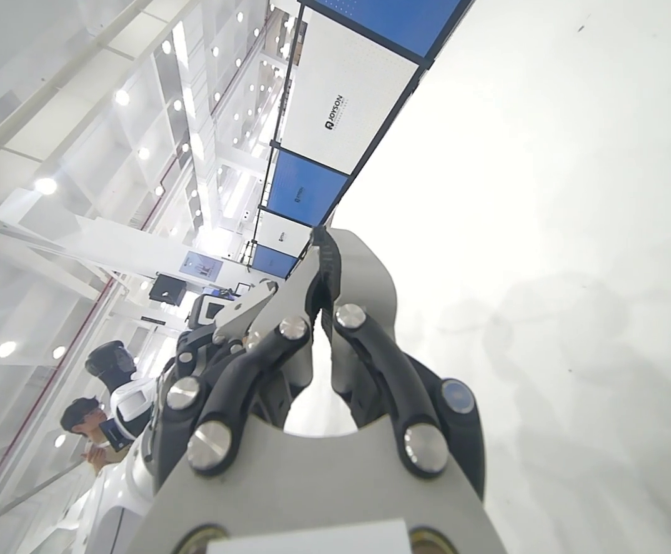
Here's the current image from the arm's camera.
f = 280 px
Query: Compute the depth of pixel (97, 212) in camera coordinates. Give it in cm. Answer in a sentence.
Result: Measured from the camera, pixel (97, 212) is 414.9 centimetres away.
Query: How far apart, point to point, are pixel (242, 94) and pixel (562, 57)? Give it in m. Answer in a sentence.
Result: Between pixel (242, 94) and pixel (562, 57), the distance is 6.700 metres.
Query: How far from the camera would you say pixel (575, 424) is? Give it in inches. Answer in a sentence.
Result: The depth of pixel (575, 424) is 4.2 inches.
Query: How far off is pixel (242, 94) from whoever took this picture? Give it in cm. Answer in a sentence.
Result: From where the picture was taken, pixel (242, 94) is about 538.0 centimetres away.
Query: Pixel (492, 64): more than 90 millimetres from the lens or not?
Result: Yes
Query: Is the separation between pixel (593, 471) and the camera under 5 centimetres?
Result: No
